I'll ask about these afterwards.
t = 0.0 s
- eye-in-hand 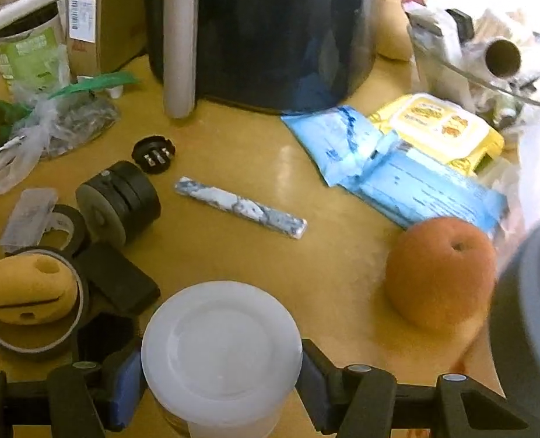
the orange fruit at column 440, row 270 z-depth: 259 mm.
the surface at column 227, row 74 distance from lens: 441 mm.
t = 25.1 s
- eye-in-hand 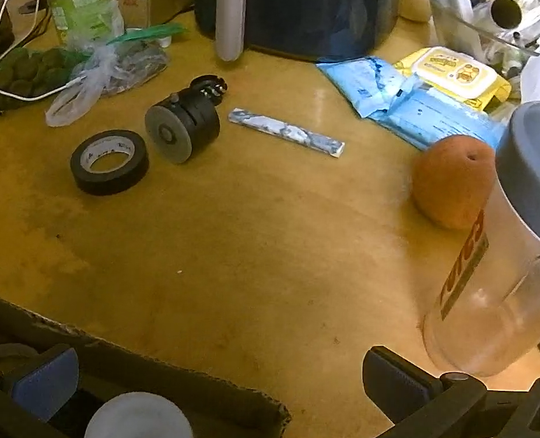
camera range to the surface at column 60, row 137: 423 mm.
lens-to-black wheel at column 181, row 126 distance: 355 mm.
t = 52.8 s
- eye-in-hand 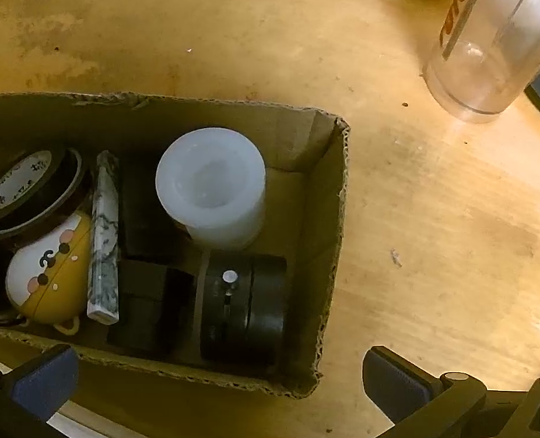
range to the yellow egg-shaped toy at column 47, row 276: 210 mm.
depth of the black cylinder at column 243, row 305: 193 mm.
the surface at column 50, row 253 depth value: 213 mm.
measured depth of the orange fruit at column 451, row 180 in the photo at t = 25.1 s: 316 mm.
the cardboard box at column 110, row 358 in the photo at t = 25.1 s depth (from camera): 212 mm.
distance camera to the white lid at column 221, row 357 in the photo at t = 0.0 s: 122 mm.
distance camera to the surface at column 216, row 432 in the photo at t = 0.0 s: 110 mm.
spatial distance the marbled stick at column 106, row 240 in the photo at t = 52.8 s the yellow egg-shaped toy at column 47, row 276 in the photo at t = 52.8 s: 38 mm.
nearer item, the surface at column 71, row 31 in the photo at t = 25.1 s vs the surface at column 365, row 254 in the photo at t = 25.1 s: The surface at column 365, row 254 in the photo at t = 25.1 s.
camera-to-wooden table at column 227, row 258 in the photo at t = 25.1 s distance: 327 mm.
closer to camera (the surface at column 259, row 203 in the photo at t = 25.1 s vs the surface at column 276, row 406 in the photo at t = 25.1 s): The surface at column 276, row 406 in the photo at t = 25.1 s.
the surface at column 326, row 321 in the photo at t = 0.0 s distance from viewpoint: 296 mm.
